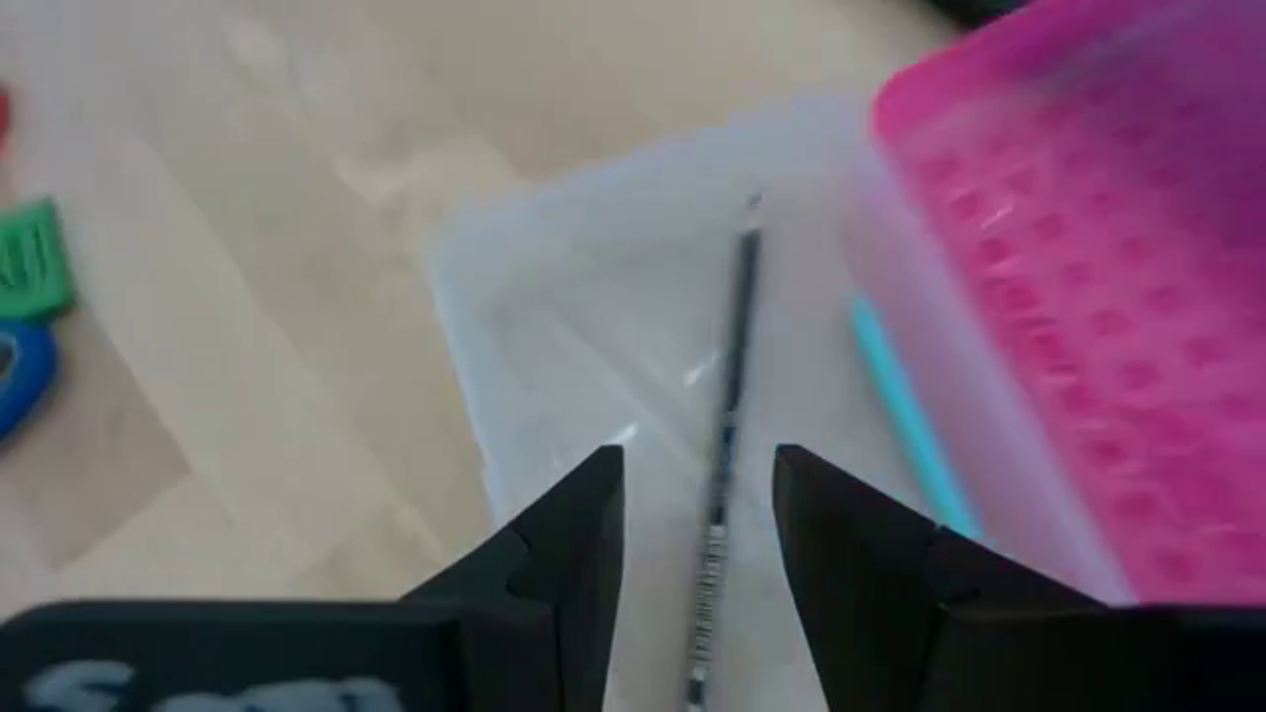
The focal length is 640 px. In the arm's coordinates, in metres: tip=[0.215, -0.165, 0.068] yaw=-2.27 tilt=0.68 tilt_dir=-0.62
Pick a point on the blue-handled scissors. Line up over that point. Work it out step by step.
Blue-handled scissors: at (28, 349)
Where the gripper would land: (691, 510)
Offset right in the image ≈ -0.206 m
Offset up in the image ≈ 0.050 m
Image right, in the arm's axes = (cos(yaw), sin(yaw)) = (cos(-2.27), sin(-2.27)) = (-0.644, -0.765)
Image up, in the arm's axes = (-sin(yaw), cos(yaw)) = (0.765, -0.644)
Move = offset right * image right + offset up * image up = -0.206 * (-0.644, -0.765) + 0.050 * (0.765, -0.644) = (0.171, 0.125) m
Goal = tip + move = (0.215, -0.165) + (0.171, 0.125) = (0.386, -0.040) m
Length of the move = sqrt(0.171^2 + 0.125^2) = 0.212 m
Lined up already (within 0.02 m)? 0.212 >= 0.02, so no
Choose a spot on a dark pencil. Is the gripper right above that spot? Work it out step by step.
Dark pencil: at (709, 574)
Where the gripper would land: (691, 510)
Offset right in the image ≈ 0.005 m
Offset up in the image ≈ -0.017 m
Image right, in the arm's axes = (cos(yaw), sin(yaw)) = (cos(-2.27), sin(-2.27)) = (-0.644, -0.765)
Image up, in the arm's axes = (-sin(yaw), cos(yaw)) = (0.765, -0.644)
Move = offset right * image right + offset up * image up = 0.005 * (-0.644, -0.765) + (-0.017) * (0.765, -0.644) = (-0.016, 0.007) m
Goal = tip + move = (0.215, -0.165) + (-0.016, 0.007) = (0.199, -0.158) m
Length of the move = sqrt((-0.016)^2 + 0.007^2) = 0.017 m
Lined up (within 0.02 m)? 0.017 < 0.02, so yes
